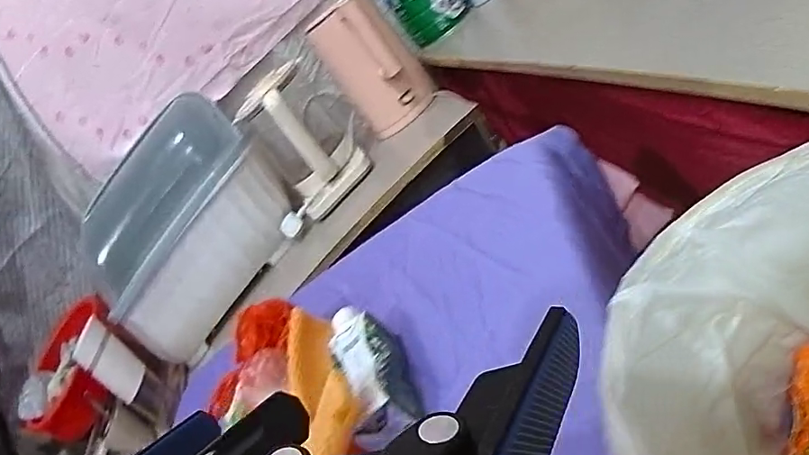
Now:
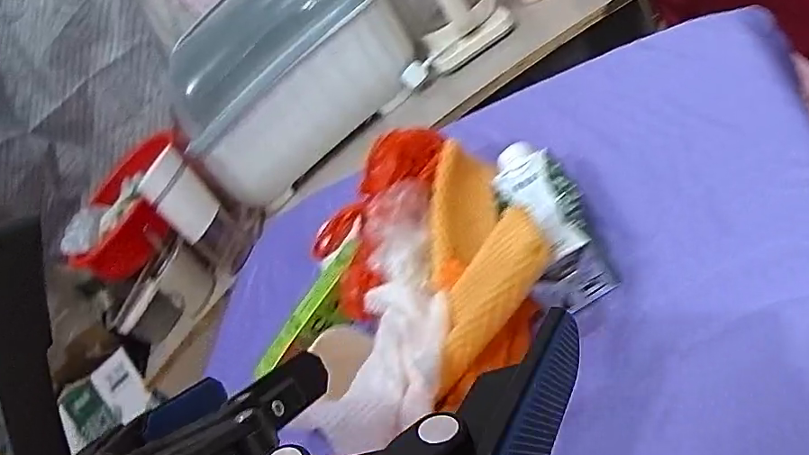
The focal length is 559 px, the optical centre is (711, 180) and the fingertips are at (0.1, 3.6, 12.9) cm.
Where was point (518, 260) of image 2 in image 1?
[332, 423]
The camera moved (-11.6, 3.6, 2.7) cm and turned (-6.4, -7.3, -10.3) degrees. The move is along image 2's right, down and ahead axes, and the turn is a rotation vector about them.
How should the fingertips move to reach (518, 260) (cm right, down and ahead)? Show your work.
Same point in image 1: (332, 423)
Lens distortion: too large to triangulate
Estimated depth ≈ 27.8 cm
Right of the camera ≈ -10.1 cm
Down from the camera ≈ 4.2 cm
Offset = (right, down, depth) - fingertips = (-10.1, 4.2, 27.8) - (0.1, 3.6, 12.9) = (-10.2, 0.6, 14.9) cm
Between the fingers? no
